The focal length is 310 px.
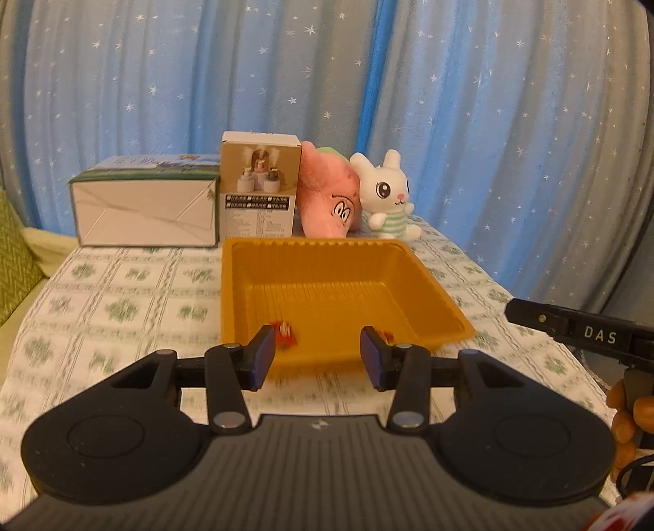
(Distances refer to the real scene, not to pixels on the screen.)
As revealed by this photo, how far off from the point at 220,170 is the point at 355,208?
25.7 centimetres

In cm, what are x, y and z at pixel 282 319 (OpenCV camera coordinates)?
(-4.7, 7.6, 37.8)

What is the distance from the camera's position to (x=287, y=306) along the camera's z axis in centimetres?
40.0

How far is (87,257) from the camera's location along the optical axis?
0.41 m

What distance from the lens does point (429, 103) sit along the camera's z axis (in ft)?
2.12

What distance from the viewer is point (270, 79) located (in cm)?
66.5

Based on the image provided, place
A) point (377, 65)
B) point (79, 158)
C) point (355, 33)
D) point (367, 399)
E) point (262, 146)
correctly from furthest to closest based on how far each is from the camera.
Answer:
point (79, 158), point (377, 65), point (355, 33), point (262, 146), point (367, 399)

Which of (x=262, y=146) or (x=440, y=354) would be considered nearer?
(x=440, y=354)

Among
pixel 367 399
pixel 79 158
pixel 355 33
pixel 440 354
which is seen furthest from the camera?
pixel 79 158

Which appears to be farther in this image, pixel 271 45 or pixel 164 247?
pixel 271 45

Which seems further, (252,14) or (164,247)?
(252,14)

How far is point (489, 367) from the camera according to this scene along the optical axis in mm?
78

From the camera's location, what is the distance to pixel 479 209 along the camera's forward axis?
0.85 m

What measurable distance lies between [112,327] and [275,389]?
0.22 meters

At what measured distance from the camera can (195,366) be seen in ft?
0.29

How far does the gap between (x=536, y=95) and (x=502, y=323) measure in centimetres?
68.0

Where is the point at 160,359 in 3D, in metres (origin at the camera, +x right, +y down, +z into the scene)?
(-0.050, 0.032, 0.084)

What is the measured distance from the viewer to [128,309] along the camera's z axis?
1.113 feet

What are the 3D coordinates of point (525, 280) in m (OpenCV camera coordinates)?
(0.815, 0.086, 1.005)

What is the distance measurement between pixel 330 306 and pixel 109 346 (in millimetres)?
293

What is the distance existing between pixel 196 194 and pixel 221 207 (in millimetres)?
54

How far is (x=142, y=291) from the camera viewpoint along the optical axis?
0.38 metres

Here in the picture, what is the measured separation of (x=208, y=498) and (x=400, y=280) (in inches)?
16.82
